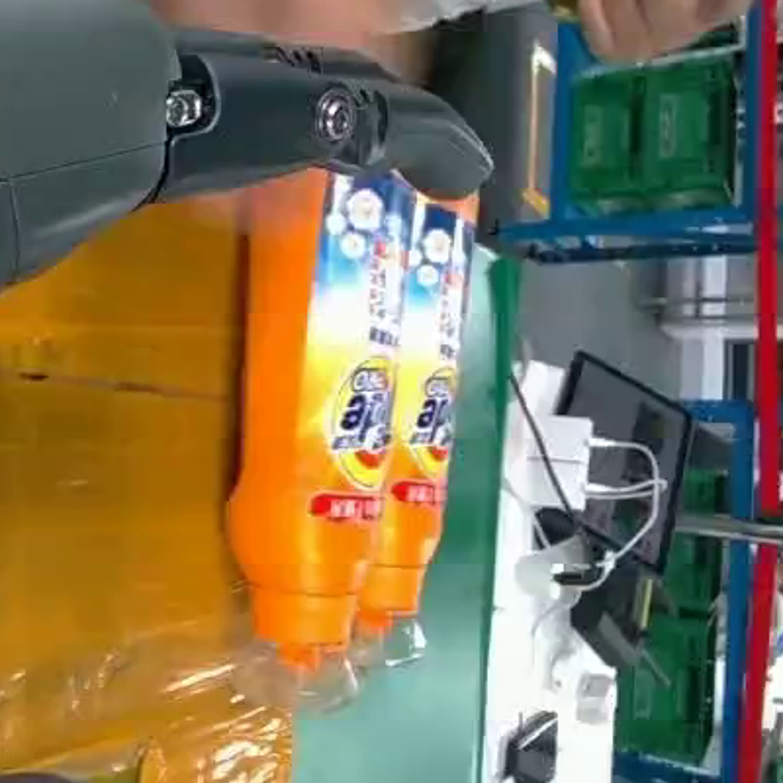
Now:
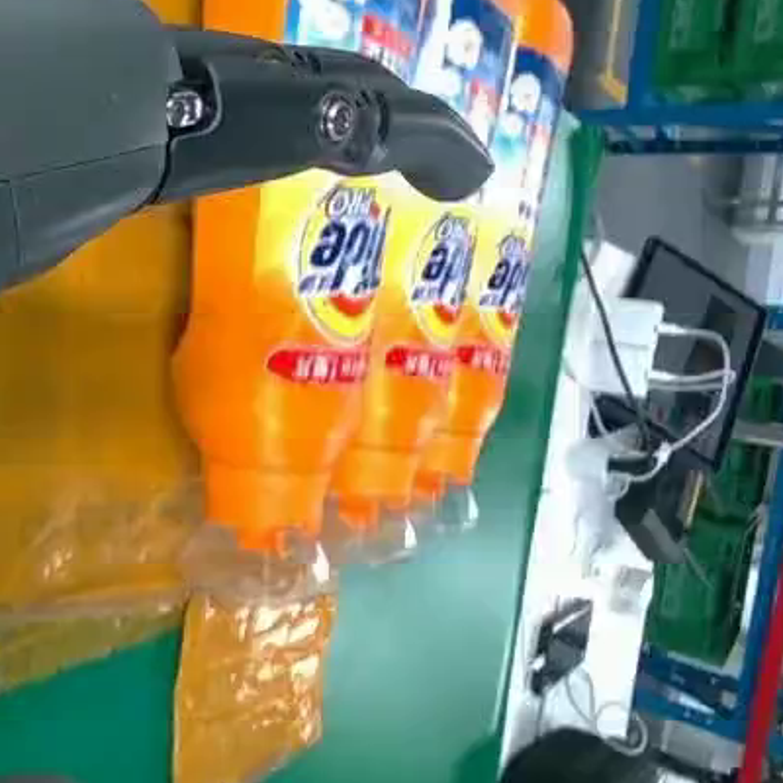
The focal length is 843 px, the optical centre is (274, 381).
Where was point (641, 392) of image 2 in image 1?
[579, 505]
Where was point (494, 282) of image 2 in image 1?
[422, 420]
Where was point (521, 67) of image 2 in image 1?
[430, 224]
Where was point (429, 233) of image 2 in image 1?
[355, 385]
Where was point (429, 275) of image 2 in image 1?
[358, 423]
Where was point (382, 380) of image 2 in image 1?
[320, 525]
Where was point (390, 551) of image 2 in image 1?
[345, 688]
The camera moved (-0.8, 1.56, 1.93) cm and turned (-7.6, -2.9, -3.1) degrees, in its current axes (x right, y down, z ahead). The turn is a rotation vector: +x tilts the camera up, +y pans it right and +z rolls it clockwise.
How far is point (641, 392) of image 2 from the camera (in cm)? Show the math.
In image 1: (579, 505)
Lens distortion: small
With the camera's turn undone = (579, 505) rotated by (7.6, 2.9, 3.1) degrees = (620, 411)
Disparity in x = 620 − 641 = -21 px
Pixels from centre = 620 − 274 = 346 px
Depth = (focal length × move right − pixels from centre × move ahead) ÷ disparity = (843 × (-0.8) − 346 × 1.93) ÷ (-21) = (-674.4 − 667.78) ÷ (-21) = -1342.18 ÷ (-21) = 63.9 cm
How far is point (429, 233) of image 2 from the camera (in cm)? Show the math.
In image 1: (355, 385)
Lens distortion: small
With the camera's turn undone = (355, 385) rotated by (7.6, 2.9, 3.1) degrees = (402, 278)
Disparity in y = 278 − 233 = 45 px
Pixels from centre = 278 − 381 = -103 px
Depth = (focal length × move down − pixels from centre × move ahead) ÷ disparity = (843 × 1.56 − (-103) × 1.93) ÷ 45 = (1315.08 − (-198.79)) ÷ 45 = 1513.87 ÷ 45 = 33.6 cm
